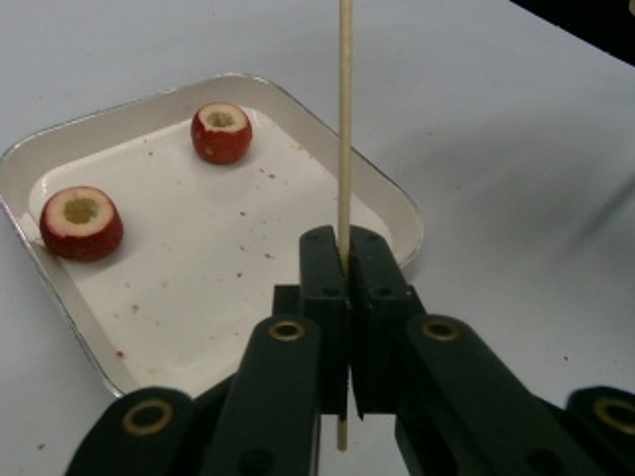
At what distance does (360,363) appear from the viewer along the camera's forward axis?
79mm

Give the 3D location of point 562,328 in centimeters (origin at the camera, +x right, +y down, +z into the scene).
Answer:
(11.2, 4.2, 20.3)

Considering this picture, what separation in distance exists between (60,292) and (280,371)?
5.06 inches

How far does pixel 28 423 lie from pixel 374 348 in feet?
0.426

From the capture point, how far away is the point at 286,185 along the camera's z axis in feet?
0.724

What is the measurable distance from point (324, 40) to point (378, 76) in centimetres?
5.4

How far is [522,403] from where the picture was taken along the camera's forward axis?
0.180 ft

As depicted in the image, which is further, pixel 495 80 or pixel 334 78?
pixel 495 80

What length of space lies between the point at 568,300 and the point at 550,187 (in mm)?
82

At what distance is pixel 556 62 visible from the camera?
1.209 feet

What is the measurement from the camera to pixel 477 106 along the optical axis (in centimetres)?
30.6

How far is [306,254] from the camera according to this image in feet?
0.297

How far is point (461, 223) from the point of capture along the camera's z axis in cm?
23.3

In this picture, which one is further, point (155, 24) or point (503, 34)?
point (503, 34)

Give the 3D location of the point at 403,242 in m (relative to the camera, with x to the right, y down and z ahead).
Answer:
(0.040, 0.002, 0.203)

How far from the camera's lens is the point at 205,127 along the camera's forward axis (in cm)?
20.6

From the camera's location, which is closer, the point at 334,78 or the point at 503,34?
the point at 334,78
